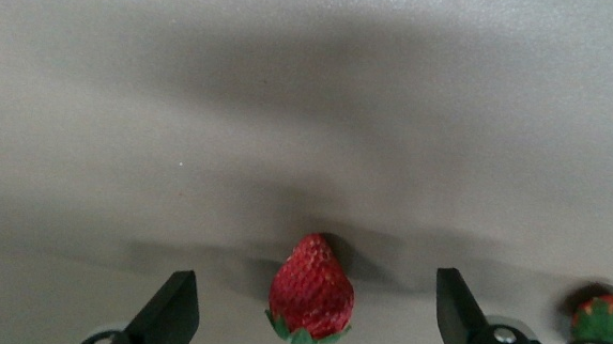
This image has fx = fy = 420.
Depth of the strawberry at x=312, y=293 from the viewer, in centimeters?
approximately 15 centimeters

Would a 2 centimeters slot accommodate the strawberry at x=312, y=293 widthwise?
no

